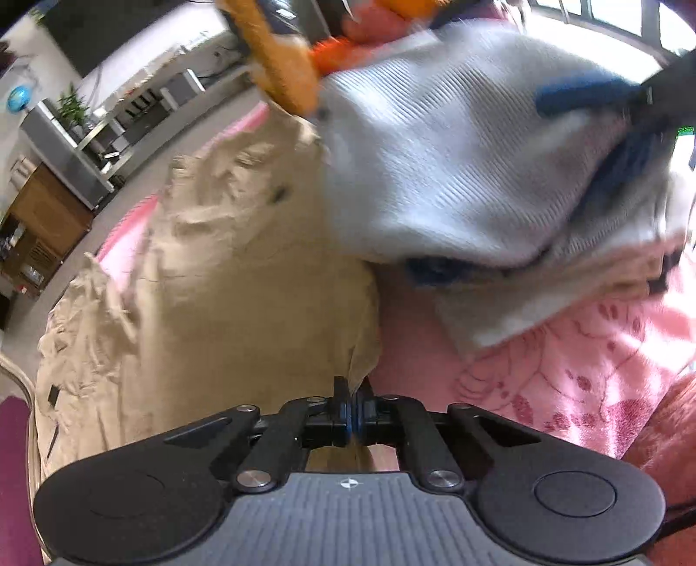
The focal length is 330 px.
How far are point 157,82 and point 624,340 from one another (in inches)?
91.40

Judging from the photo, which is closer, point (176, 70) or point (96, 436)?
point (96, 436)

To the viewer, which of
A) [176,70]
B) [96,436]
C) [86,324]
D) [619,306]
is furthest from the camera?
[176,70]

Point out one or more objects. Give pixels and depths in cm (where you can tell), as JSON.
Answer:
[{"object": "beige garment", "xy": [244, 278], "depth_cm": 25.3}, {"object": "pink floral-printed cloth", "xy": [579, 374], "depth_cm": 15.4}, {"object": "pale grey-blue ribbed garment", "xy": [457, 165]}]

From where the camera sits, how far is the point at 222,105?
1.719m

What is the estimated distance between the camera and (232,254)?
0.274m

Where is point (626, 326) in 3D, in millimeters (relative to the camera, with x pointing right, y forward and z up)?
(174, 151, -12)

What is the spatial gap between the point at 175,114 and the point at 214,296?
2.041m

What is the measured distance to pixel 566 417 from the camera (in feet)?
0.483

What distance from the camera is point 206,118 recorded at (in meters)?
1.694

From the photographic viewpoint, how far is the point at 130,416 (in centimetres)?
23.4

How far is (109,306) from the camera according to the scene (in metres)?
0.311

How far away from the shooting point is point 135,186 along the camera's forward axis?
1581mm

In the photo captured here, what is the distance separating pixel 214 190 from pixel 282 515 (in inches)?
15.06

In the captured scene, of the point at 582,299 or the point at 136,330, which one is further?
the point at 136,330

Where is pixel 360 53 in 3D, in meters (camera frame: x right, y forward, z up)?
(0.013, 0.353, 0.355)

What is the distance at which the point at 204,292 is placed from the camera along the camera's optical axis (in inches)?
10.41

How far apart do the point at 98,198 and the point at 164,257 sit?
2115mm
